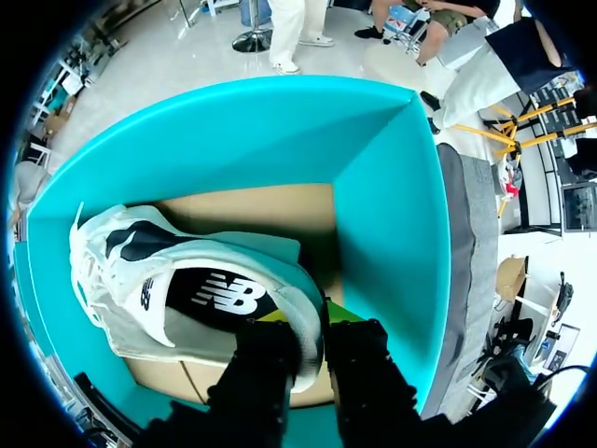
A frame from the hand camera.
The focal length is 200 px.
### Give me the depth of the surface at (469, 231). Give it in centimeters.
That's 22.7 cm.

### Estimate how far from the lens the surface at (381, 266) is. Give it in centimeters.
Roughly 11.4 cm.

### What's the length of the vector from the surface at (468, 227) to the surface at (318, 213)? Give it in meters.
It's about 0.232 m.

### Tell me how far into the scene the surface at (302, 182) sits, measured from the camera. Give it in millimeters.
The surface at (302, 182) sits about 179 mm away.

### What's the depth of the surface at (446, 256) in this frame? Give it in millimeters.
About 63 mm from the camera.

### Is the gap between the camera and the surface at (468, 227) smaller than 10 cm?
No

